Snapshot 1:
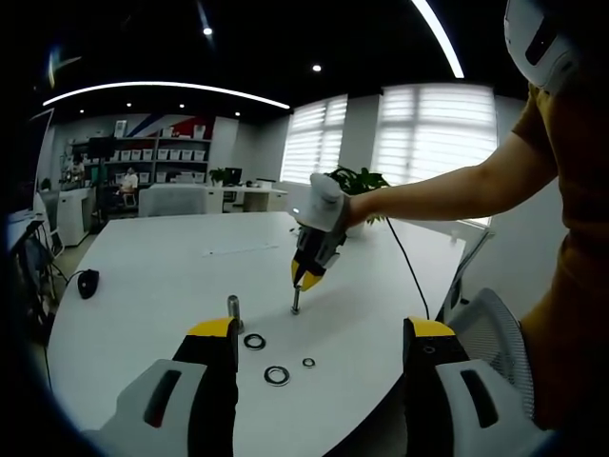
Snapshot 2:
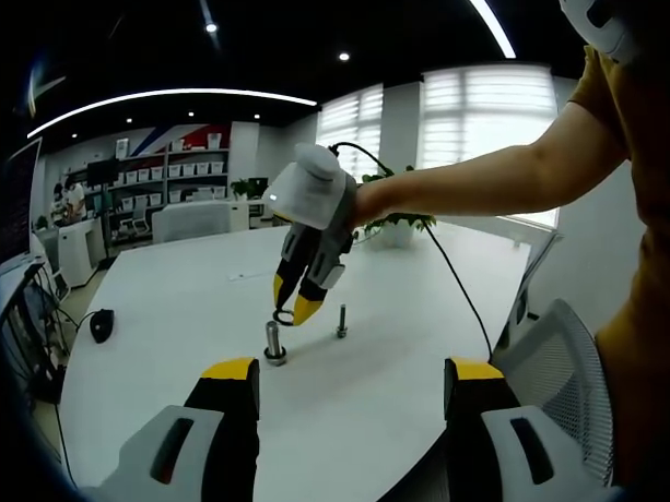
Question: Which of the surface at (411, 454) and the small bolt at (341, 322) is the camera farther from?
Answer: the small bolt at (341, 322)

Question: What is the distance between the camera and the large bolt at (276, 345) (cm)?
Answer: 30 centimeters

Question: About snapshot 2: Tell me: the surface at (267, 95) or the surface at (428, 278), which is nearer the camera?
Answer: the surface at (428, 278)

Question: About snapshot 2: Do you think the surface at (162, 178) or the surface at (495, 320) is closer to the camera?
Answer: the surface at (495, 320)

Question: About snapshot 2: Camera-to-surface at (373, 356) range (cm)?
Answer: 33 centimeters

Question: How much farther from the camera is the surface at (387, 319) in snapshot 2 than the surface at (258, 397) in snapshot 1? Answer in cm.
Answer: 26 centimeters

